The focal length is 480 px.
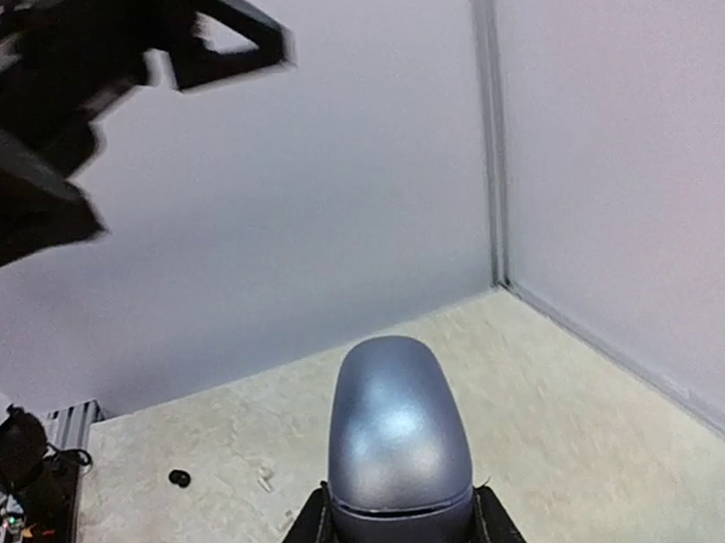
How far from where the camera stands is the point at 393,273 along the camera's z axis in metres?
0.776

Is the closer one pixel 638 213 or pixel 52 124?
pixel 52 124

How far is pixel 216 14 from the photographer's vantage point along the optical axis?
157 millimetres

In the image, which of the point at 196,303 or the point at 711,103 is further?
the point at 196,303

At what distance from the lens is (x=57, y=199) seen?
103 millimetres

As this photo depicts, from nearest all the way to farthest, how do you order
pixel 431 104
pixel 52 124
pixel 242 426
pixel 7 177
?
pixel 7 177
pixel 52 124
pixel 242 426
pixel 431 104

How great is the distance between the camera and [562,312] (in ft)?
2.298

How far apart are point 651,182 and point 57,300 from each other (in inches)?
31.44

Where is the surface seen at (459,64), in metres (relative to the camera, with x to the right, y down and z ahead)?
(0.147, -0.321, 0.684)

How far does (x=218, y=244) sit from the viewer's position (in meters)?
0.658

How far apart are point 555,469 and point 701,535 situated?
0.565ft

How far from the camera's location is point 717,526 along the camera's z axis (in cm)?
32.1

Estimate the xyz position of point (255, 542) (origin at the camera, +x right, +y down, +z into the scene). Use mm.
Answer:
(-111, 271, 423)

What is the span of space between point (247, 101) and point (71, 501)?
0.560 metres

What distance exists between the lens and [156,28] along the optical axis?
0.178 metres

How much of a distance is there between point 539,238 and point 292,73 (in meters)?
0.448

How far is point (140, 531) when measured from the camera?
439 mm

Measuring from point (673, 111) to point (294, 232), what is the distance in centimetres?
52.2

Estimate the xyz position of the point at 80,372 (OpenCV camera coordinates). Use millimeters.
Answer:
(-437, 156, 648)

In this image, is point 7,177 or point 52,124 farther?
point 52,124

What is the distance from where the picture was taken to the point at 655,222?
1.616 ft

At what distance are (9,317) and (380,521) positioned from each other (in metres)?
0.731

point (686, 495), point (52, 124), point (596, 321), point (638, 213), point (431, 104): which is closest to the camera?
point (52, 124)
